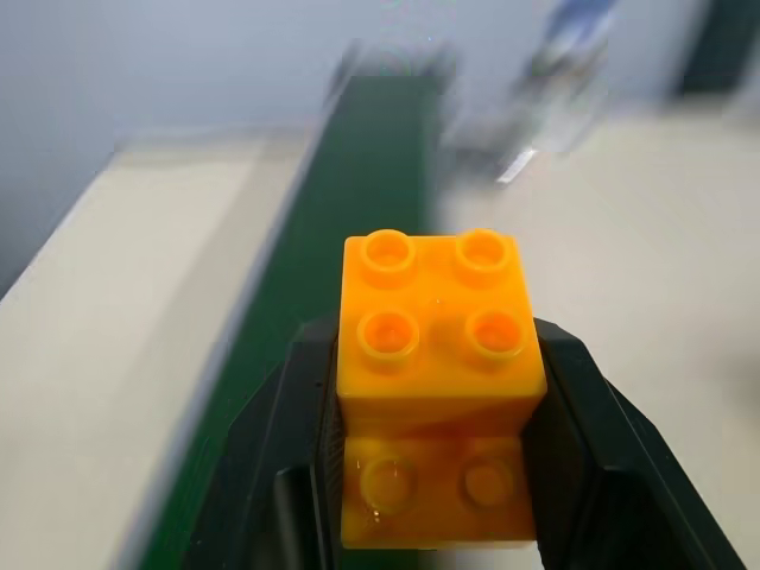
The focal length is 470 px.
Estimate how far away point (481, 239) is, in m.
0.081
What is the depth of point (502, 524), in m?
0.073
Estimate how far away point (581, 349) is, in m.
0.073
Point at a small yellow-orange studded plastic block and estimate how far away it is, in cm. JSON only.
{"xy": [439, 355], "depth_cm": 7.1}
